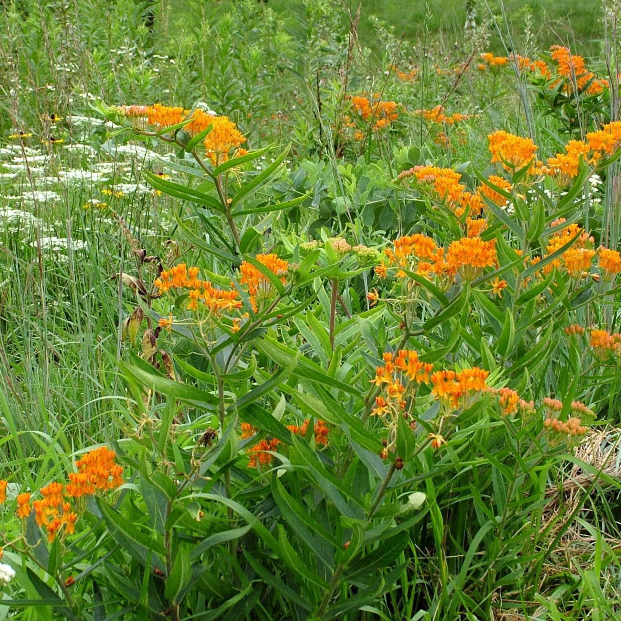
Width of the orange petal cluster in foreground at (x=197, y=289) please. Give it in centimetres. No need to be exact. Reply in plain English. The breadth of the orange petal cluster in foreground at (x=197, y=289) is about 7cm.
In the real world which is larger: the green lance-shaped leaf at (x=183, y=192) or the orange flower at (x=95, y=473)? Reply in plain English. Of the two objects, the green lance-shaped leaf at (x=183, y=192) and the orange flower at (x=95, y=473), the larger is the green lance-shaped leaf.
What's the end-to-end length of the white wildflower cluster at (x=60, y=244)? Give it in centimetres. No need to be exact. Reply in plain English. From one end to the other, the white wildflower cluster at (x=60, y=244) is roughly 9cm.
How far do you reckon the white wildflower cluster at (x=60, y=244) is from the clump of orange blossoms at (x=444, y=188)? Give it in centimetres. No need to be exact. Reply in plain English. The vector from the white wildflower cluster at (x=60, y=244) to the clump of orange blossoms at (x=444, y=188) has a length of 87cm.
